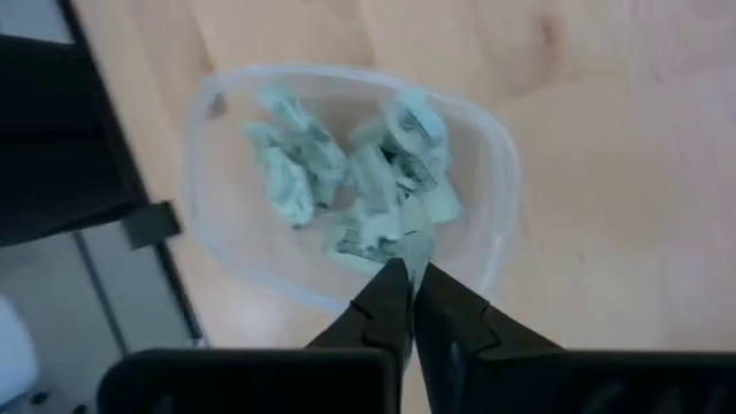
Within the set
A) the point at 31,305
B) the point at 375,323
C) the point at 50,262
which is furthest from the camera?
the point at 31,305

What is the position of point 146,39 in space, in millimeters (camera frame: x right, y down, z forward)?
(-136, -103, 225)

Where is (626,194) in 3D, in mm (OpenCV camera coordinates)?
(107, -6, 153)

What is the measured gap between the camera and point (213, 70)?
0.212 metres

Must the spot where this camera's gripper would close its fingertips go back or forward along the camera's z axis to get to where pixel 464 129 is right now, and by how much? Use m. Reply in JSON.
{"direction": "forward", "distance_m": 0.061}

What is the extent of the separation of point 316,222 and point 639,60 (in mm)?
163

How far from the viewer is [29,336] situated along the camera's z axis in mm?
1936

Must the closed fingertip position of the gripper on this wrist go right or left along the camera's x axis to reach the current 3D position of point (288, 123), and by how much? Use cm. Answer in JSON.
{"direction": "left", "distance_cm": 5.1}

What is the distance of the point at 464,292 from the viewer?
80 millimetres

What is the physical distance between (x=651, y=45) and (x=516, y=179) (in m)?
0.069

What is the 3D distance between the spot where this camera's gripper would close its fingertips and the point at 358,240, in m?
0.076

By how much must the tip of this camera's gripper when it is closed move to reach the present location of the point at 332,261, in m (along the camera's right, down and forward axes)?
(-0.031, 0.011, 0.100)

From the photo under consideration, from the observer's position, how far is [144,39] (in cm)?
22.5

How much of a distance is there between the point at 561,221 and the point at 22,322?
265.7 centimetres

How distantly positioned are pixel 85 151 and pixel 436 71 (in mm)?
635

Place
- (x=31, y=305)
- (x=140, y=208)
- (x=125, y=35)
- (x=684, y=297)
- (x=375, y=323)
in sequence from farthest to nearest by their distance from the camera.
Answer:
(x=31, y=305) → (x=140, y=208) → (x=125, y=35) → (x=684, y=297) → (x=375, y=323)

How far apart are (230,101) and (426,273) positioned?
0.171m

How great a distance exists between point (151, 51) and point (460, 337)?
0.821ft

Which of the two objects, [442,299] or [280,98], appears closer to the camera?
[442,299]

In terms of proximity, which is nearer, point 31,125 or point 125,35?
point 125,35

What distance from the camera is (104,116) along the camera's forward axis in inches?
9.82

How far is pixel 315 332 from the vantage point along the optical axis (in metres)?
0.233

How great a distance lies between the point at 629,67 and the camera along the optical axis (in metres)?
0.142

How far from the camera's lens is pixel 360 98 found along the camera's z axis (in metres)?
0.185

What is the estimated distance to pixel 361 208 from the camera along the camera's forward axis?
0.175 metres

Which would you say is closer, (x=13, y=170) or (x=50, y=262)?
(x=13, y=170)

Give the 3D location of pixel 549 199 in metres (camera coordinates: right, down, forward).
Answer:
(0.080, -0.004, 0.165)
